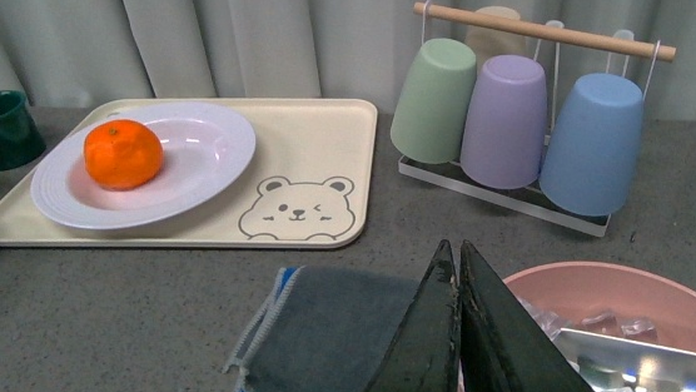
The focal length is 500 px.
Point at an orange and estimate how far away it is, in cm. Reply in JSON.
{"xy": [123, 152], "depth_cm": 51.3}
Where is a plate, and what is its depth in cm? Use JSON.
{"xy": [200, 160], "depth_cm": 58.3}
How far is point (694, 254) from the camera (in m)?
0.46
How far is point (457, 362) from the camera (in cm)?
7.5
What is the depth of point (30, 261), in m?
0.46
